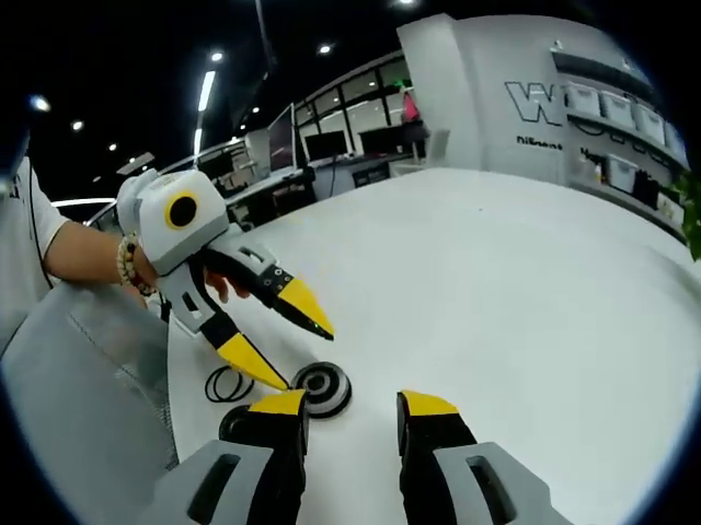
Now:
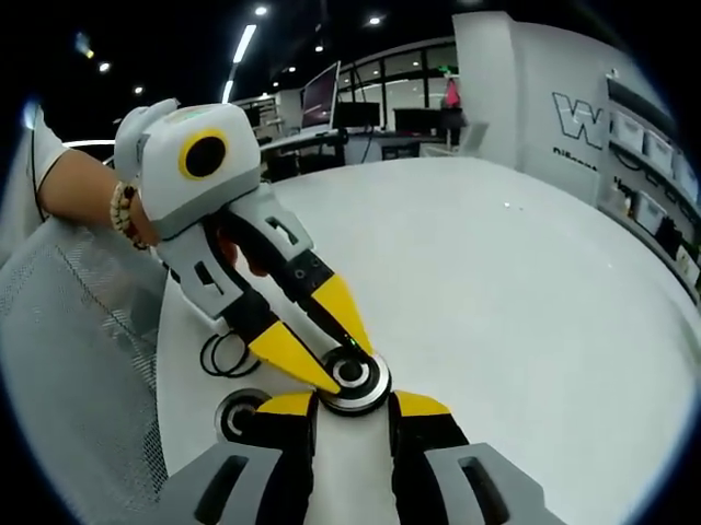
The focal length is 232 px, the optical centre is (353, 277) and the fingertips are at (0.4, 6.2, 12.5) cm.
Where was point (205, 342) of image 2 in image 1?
[208, 378]
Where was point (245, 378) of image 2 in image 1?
[243, 400]
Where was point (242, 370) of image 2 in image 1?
[239, 393]
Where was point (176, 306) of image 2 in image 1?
[180, 348]
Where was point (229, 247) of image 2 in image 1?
[219, 281]
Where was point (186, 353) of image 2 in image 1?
[192, 387]
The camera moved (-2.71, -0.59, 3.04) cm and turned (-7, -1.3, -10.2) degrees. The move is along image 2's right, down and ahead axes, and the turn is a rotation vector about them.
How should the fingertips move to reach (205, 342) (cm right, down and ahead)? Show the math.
In image 1: (208, 378)
Lens distortion: too large to triangulate
Estimated depth ≈ 15.5 cm
Right of the camera ≈ -12.0 cm
Down from the camera ≈ 5.3 cm
Offset = (right, down, depth) - fingertips = (-12.0, 5.3, 15.5) - (0.4, 6.2, 12.5) = (-12.4, -0.9, 3.0) cm
Would the fingertips close on that exact spot? no
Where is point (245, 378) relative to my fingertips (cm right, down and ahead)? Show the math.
In image 1: (243, 400)
Lens distortion: too large to triangulate
Estimated depth ≈ 13.3 cm
Right of the camera ≈ -7.2 cm
Down from the camera ≈ 6.8 cm
Offset = (right, down, depth) - fingertips = (-7.2, 6.8, 13.3) - (0.4, 6.2, 12.5) = (-7.6, 0.6, 0.8) cm
Would the fingertips close on that exact spot? no
